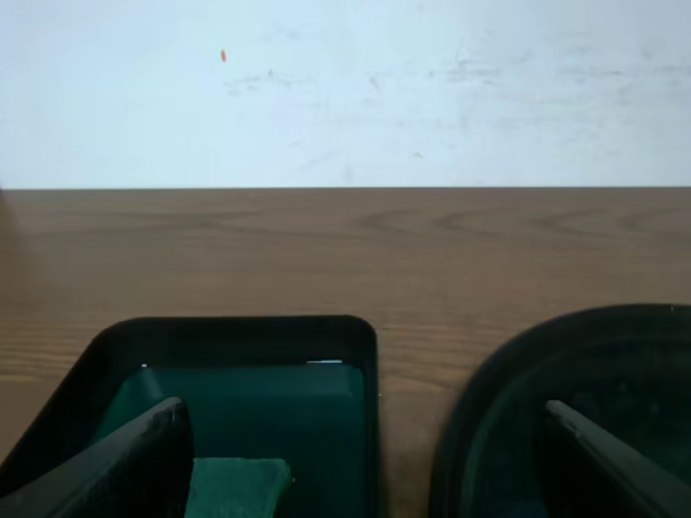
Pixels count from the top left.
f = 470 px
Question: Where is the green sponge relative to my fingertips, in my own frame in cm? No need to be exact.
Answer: left: 6, down: 13 and forward: 9

